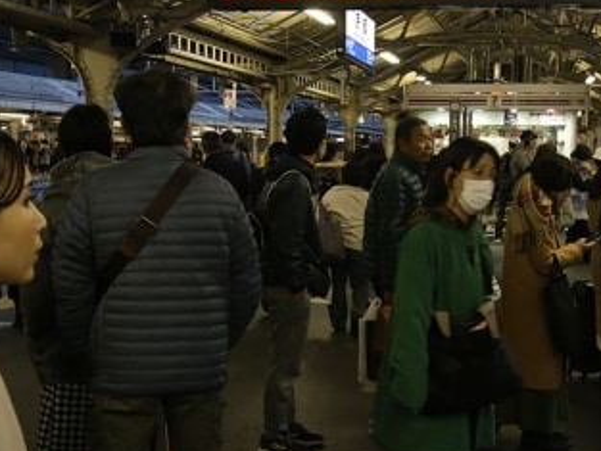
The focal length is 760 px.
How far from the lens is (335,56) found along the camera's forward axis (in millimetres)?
14645

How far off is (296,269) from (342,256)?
1.53m

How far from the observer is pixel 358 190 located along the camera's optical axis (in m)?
5.90

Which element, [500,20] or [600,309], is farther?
[500,20]

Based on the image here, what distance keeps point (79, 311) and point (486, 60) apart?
19.8 meters

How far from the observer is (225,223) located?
231 centimetres

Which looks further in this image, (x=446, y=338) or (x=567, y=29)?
(x=567, y=29)

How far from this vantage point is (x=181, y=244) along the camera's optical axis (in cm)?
223

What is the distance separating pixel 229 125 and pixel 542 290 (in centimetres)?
1698

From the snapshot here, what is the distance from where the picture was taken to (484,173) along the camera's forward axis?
2709mm

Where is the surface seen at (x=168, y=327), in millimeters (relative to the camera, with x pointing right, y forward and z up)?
(-374, 2217, -291)

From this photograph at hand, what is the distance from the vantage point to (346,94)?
20529 millimetres

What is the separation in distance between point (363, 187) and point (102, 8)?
184 inches

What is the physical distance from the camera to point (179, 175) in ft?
7.45

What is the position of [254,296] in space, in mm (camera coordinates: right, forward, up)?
(-141, 2411, -223)

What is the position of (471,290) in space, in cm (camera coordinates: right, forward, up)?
(60, 261, -23)

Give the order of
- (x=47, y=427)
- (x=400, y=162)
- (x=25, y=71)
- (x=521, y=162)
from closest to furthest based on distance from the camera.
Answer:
(x=47, y=427)
(x=400, y=162)
(x=521, y=162)
(x=25, y=71)

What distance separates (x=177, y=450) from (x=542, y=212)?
216 cm

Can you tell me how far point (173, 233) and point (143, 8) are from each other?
7718 mm

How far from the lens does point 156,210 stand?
2221 millimetres

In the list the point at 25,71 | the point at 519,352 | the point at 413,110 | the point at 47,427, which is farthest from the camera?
the point at 25,71

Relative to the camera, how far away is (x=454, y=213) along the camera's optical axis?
8.73 feet
